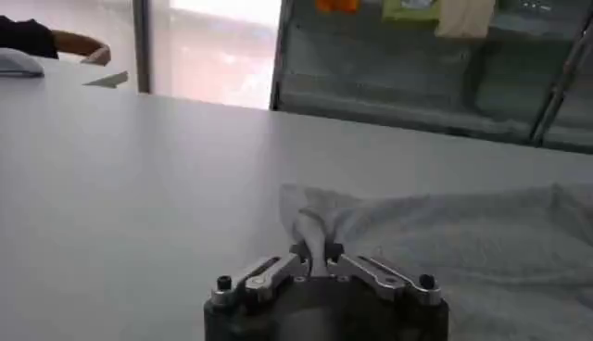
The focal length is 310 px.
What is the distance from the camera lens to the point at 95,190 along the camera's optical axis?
260mm

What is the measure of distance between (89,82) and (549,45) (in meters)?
1.41

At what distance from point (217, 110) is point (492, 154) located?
504 mm

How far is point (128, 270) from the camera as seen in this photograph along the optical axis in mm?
189

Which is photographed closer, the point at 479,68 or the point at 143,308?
the point at 143,308

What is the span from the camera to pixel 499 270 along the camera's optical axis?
0.24 m

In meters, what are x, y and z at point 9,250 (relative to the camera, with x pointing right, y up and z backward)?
(-0.178, -0.047, -0.189)

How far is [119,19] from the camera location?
153.2cm

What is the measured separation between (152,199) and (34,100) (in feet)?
1.08

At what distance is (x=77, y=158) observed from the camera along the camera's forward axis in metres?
0.30

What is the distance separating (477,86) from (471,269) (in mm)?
1456

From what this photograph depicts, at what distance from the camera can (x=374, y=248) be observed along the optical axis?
243mm

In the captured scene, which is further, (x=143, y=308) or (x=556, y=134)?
(x=556, y=134)

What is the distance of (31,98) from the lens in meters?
0.44

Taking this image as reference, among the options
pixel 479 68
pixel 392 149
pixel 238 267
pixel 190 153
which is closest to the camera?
pixel 238 267

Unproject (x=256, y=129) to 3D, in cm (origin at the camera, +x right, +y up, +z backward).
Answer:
(-6.4, 7.0, -47.3)

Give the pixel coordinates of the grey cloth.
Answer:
(314, 232)

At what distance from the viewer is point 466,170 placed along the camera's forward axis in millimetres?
459
